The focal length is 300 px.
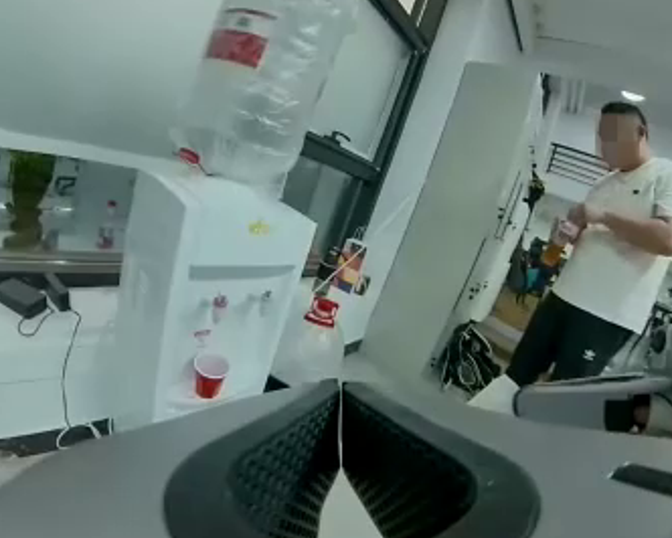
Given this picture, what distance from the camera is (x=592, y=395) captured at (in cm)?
15.2

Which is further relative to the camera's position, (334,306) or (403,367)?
(403,367)

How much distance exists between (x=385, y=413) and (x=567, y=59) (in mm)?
3552

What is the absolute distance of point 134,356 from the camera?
58.7 centimetres

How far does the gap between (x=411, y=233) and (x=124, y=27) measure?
161.2cm

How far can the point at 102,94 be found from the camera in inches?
27.47

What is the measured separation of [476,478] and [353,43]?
1706 mm

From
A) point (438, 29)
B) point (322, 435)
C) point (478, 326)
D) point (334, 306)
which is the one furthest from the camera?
point (478, 326)

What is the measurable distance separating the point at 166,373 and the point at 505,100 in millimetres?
1899

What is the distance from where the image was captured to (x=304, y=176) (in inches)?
63.38

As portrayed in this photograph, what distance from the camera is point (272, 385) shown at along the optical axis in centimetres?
111.8

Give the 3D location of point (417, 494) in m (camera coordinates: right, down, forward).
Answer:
(0.021, 0.059, 0.070)

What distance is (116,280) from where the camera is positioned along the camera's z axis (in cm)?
91.2

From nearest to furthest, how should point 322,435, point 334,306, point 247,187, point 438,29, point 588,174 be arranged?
point 322,435
point 247,187
point 334,306
point 438,29
point 588,174

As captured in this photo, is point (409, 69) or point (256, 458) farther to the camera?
point (409, 69)

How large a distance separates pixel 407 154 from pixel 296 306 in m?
1.118

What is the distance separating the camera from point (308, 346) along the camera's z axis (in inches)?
42.64

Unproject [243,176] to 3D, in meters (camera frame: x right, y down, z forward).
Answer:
(-0.176, -0.174, 0.551)

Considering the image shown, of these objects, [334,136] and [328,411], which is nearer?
[328,411]

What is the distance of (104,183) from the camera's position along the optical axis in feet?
3.106

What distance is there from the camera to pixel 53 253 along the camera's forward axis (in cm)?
85.0

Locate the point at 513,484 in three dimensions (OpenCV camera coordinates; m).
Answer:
(0.035, 0.044, 0.050)

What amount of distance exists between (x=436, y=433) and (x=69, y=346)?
892mm
